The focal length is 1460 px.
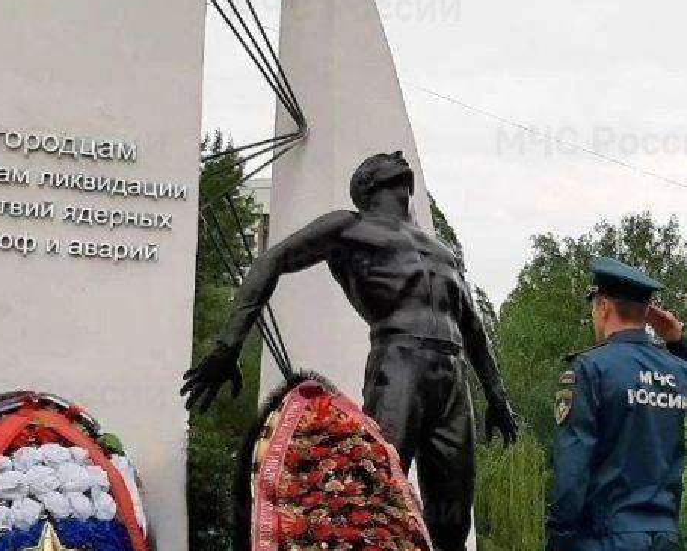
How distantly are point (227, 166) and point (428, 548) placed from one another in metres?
6.14

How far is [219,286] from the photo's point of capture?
30.6 metres

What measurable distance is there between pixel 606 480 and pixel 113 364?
449 centimetres

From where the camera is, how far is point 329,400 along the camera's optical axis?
6022 mm

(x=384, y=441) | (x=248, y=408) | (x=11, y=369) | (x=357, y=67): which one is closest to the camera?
(x=384, y=441)

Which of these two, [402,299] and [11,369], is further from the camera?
[11,369]

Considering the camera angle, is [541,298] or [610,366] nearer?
[610,366]

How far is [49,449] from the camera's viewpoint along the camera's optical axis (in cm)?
504

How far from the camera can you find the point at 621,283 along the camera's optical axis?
5.28 meters

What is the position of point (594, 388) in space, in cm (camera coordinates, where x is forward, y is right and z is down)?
(505, 87, 39)

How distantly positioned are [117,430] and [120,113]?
6.35 feet

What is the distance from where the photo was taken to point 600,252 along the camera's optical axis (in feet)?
139

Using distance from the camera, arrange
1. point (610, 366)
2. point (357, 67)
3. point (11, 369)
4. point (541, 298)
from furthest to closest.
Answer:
point (541, 298) → point (357, 67) → point (11, 369) → point (610, 366)

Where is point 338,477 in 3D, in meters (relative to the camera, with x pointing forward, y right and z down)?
(5.84, -0.02, 0.81)

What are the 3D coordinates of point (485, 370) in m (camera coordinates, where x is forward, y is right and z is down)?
(7.81, 0.76, 0.51)

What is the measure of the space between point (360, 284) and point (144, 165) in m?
2.29

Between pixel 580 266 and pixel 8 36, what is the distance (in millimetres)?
33561

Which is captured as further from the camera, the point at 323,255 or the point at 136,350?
the point at 136,350

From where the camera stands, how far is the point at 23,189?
8791mm

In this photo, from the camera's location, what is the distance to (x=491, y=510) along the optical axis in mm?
19981

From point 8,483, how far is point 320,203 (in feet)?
19.8

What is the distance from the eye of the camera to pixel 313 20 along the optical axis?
11056 mm

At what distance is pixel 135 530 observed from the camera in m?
5.15
